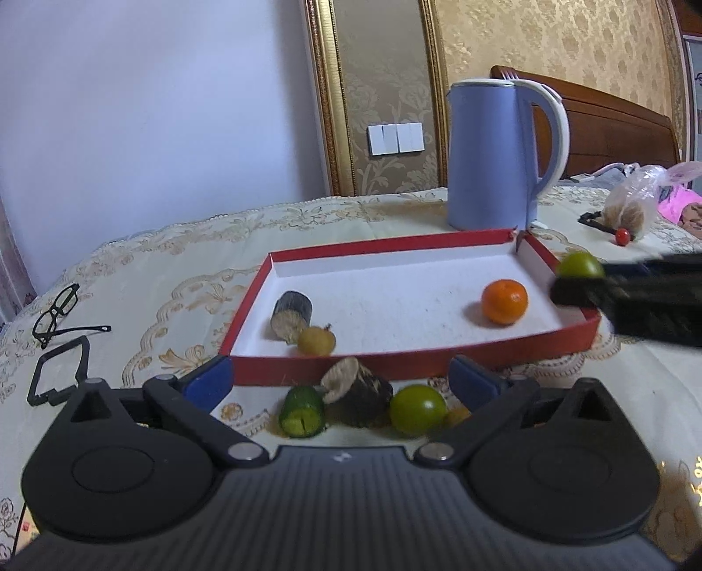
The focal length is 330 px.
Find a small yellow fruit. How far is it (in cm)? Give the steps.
Pixel: (316, 340)
Edge pixels: (297, 340), (335, 342)
Apparent size = sqrt((335 - 297)^2 + (342 - 340)^2) = 38 px
Physical size: about 3.1 cm
Depth = focal length * physical size / apparent size = 330 * 3.1 / 38 = 26.9 cm
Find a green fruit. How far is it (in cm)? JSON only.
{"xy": [418, 409], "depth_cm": 18.1}
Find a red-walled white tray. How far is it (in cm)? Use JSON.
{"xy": [408, 364], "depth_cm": 22.2}
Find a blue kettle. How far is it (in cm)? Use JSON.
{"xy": [496, 153], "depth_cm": 39.4}
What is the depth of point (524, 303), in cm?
25.8
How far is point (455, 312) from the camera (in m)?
0.299
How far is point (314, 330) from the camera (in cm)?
26.4
